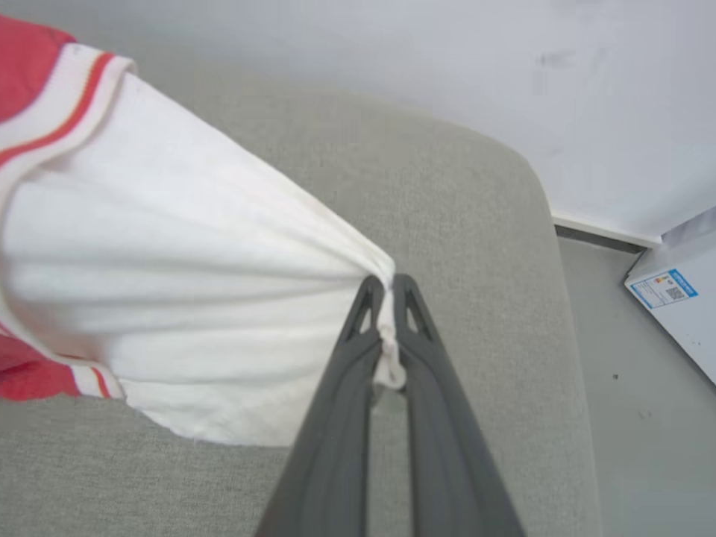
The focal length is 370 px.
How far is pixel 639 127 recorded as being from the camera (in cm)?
54.4

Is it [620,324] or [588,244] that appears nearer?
[620,324]

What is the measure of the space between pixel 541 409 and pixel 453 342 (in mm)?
90

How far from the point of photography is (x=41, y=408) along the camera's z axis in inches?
7.88

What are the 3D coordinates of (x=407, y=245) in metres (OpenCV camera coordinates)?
(0.041, -0.019, 0.299)

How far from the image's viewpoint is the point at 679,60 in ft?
1.461

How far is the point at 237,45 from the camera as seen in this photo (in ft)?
1.639

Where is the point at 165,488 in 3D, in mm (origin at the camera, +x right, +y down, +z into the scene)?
(-104, 119, 200)

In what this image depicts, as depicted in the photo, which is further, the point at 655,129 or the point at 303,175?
the point at 655,129

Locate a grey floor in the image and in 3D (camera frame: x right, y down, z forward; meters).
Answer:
(652, 418), at (0.598, 0.307, 0.682)

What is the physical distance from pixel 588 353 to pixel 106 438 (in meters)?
0.801

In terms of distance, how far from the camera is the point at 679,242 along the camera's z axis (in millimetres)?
718

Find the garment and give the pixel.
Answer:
(153, 284)

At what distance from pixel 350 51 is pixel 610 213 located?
62.8 cm

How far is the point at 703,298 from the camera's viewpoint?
2.181 ft

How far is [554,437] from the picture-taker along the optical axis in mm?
271

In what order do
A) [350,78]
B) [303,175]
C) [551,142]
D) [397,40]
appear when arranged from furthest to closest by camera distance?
[551,142], [350,78], [397,40], [303,175]

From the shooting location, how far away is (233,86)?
0.338 metres

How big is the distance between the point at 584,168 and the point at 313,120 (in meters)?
0.543
